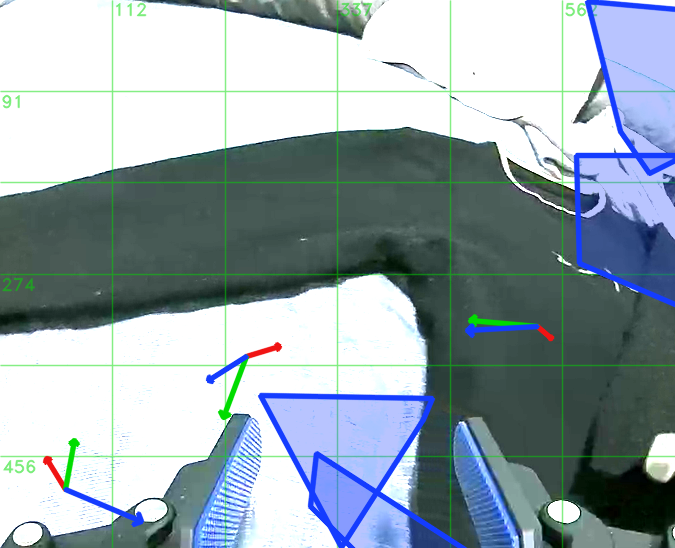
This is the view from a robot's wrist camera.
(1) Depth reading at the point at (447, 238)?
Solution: ~29.9 cm
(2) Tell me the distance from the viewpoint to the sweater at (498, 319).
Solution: ~26.9 cm
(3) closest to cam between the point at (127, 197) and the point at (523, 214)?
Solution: the point at (127, 197)
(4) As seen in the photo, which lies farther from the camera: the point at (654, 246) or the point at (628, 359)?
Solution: the point at (654, 246)
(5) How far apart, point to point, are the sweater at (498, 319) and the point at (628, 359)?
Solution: ~12.7 cm
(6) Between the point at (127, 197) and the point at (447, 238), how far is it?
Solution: ~21.0 cm
